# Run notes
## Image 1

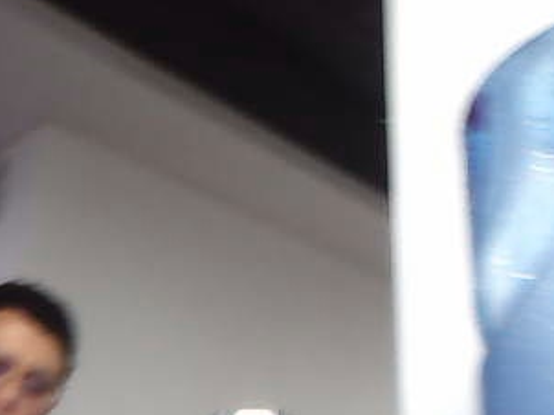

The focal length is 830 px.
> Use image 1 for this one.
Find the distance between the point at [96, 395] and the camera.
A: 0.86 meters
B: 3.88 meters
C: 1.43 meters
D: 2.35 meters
D
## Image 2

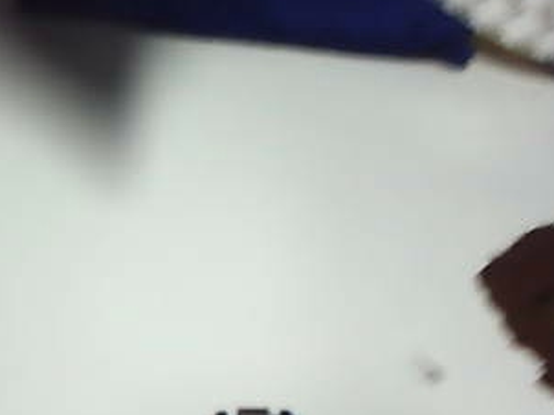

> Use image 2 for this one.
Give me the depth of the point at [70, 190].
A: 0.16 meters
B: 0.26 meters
B
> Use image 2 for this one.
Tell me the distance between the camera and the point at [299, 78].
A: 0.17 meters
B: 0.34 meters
B
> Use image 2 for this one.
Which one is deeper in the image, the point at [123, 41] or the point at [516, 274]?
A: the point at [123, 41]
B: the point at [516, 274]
A
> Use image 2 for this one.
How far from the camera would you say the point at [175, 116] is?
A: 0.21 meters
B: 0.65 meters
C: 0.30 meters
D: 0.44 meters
C
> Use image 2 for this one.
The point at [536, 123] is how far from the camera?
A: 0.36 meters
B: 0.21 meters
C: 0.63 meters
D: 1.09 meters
A
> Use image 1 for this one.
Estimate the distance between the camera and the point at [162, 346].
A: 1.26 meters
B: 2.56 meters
B
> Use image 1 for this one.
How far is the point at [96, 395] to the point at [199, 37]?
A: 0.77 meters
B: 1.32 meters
B
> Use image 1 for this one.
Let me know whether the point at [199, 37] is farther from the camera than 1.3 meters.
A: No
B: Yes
B
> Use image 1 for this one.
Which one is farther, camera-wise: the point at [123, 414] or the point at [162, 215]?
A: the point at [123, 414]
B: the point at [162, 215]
B
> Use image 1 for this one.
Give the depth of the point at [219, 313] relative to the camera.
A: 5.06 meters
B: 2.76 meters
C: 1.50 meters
B
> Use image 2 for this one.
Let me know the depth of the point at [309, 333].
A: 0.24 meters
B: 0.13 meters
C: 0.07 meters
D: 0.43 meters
A
